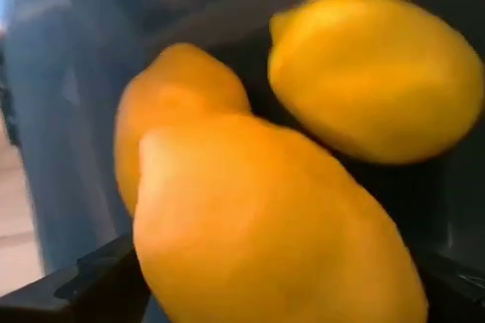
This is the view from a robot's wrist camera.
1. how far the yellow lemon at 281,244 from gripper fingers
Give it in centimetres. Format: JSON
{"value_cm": 4.4}
